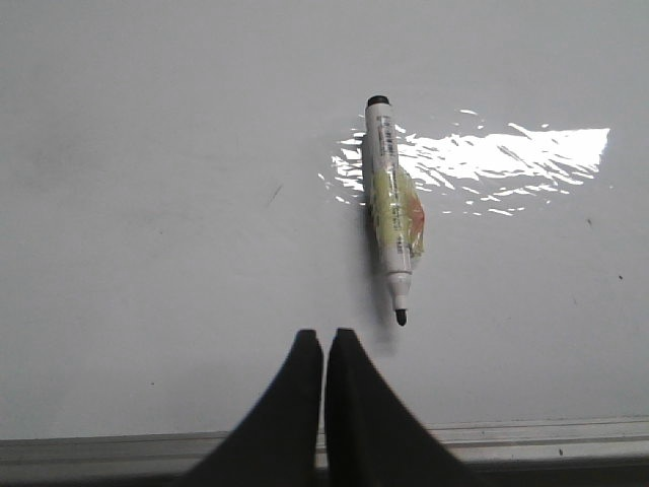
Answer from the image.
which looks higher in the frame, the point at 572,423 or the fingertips the fingertips
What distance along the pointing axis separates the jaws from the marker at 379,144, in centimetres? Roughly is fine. 17
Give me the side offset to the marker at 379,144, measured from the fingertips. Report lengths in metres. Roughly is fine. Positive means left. -0.03
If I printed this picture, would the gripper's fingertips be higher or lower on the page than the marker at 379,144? lower
